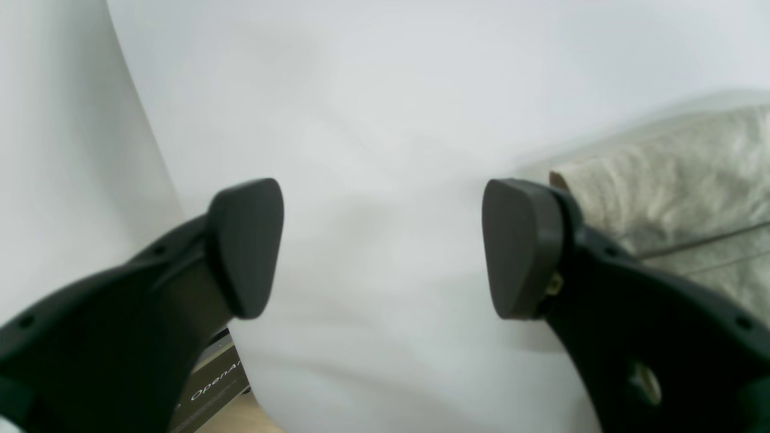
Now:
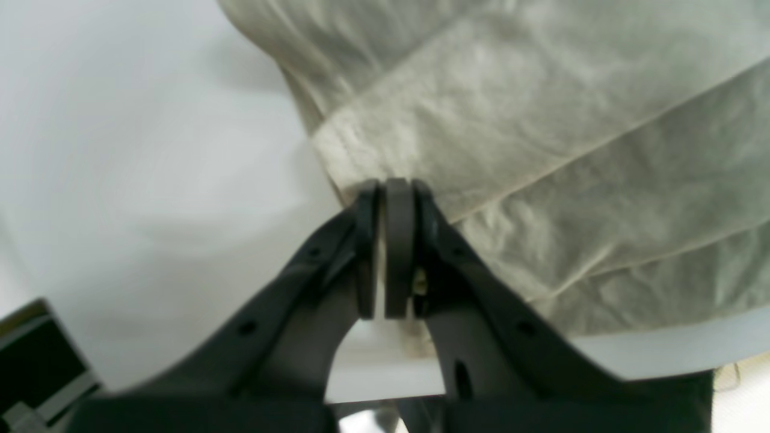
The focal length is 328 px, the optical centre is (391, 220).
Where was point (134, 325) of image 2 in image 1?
[308, 362]
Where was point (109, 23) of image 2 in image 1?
[398, 147]
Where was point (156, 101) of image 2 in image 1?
[420, 212]
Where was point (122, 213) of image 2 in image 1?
[341, 279]
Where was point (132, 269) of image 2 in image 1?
[329, 321]
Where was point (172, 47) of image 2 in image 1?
[456, 180]
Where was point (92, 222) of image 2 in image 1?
[305, 276]
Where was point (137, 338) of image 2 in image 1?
[305, 373]
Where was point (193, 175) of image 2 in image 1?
[433, 273]
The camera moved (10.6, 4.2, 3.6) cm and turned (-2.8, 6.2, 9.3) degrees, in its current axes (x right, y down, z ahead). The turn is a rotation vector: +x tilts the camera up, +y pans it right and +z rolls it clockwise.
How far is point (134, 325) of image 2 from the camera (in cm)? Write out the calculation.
Same point in image 1: (308, 362)
Lens distortion: small
With the camera's turn undone = (308, 362) rotated by (2.8, -6.2, -9.3) degrees = (295, 362)
Disparity in x = 295 - 134 = 161 px
Pixels from centre = 295 - 391 = -96 px
Depth = (focal length * move right - pixels from centre * move ahead) / disparity = (328 * 10.6 - (-96) * 3.6) / 161 = (3476.8 - (-345.6)) / 161 = 3822.4 / 161 = 23.7 cm
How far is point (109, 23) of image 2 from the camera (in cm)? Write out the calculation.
Same point in image 1: (398, 147)
Lens distortion: small
With the camera's turn undone = (398, 147) rotated by (2.8, -6.2, -9.3) degrees = (349, 132)
Disparity in x = 349 - 109 = 240 px
Pixels from centre = 349 - 391 = -42 px
Depth = (focal length * move right - pixels from centre * move ahead) / disparity = (328 * 10.6 - (-42) * 3.6) / 240 = (3476.8 - (-151.2)) / 240 = 3628 / 240 = 15.1 cm
